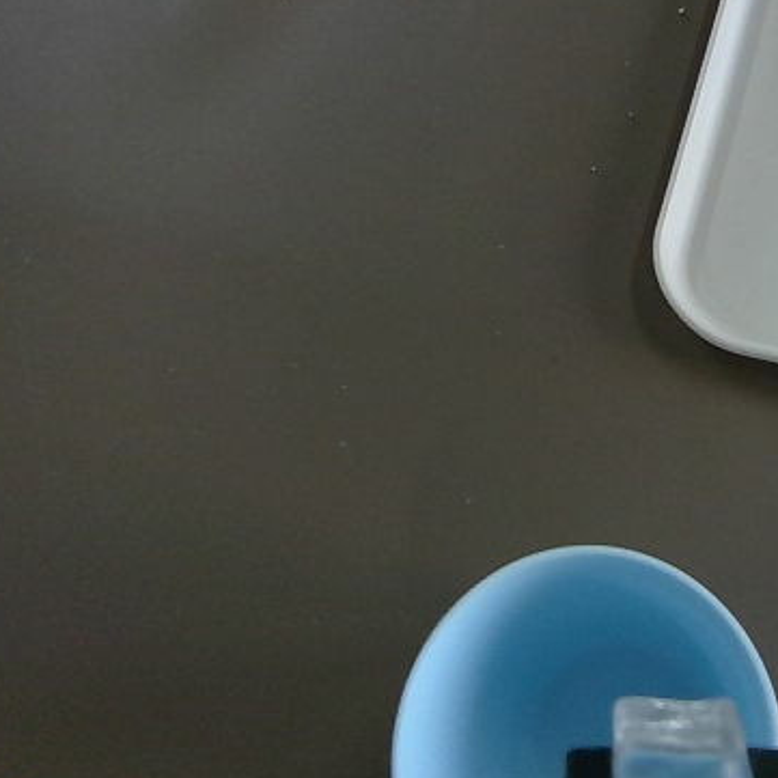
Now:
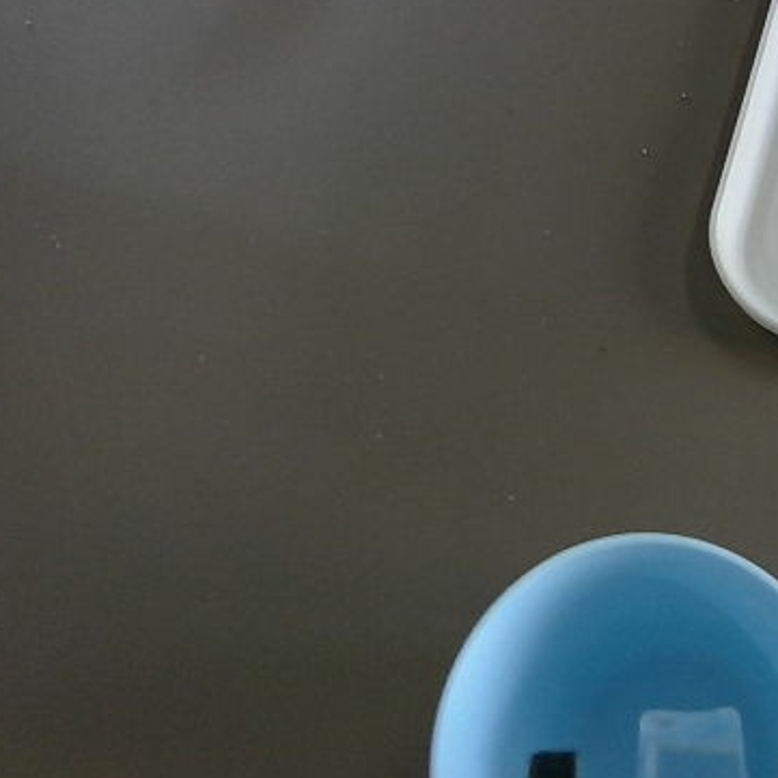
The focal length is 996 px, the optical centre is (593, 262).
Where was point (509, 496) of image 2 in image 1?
[466, 500]
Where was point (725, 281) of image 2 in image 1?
[668, 296]
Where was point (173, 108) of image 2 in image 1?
[137, 124]
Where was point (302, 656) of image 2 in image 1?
[272, 653]
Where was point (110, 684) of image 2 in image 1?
[89, 682]
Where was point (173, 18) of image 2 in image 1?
[135, 33]
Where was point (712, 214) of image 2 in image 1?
[656, 231]
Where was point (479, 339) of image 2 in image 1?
[437, 350]
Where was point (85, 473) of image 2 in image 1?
[59, 481]
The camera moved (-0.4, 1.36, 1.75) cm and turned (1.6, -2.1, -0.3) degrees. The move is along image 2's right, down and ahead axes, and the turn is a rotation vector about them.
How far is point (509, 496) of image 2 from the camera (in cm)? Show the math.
Match in image 1: (466, 500)
Lens distortion: small
Corrected for the turn = (466, 500) rotated by (-1.6, 2.1, 0.3) degrees = (501, 528)
Disparity in y = 528 - 496 = 32 px
Pixels from centre = 528 - 262 = 266 px
Depth = (focal length * move down - pixels from centre * move ahead) / disparity = (996 * 1.36 - 266 * 1.75) / 32 = (1354.56 - 465.5) / 32 = 889.06 / 32 = 27.8 cm
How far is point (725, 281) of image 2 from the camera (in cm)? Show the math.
Match in image 1: (668, 296)
Lens distortion: small
Corrected for the turn = (668, 296) rotated by (-1.6, 2.1, 0.3) degrees = (705, 325)
Disparity in y = 325 - 281 = 44 px
Pixels from centre = 325 - 262 = 63 px
Depth = (focal length * move down - pixels from centre * move ahead) / disparity = (996 * 1.36 - 63 * 1.75) / 44 = (1354.56 - 110.25) / 44 = 1244.31 / 44 = 28.3 cm
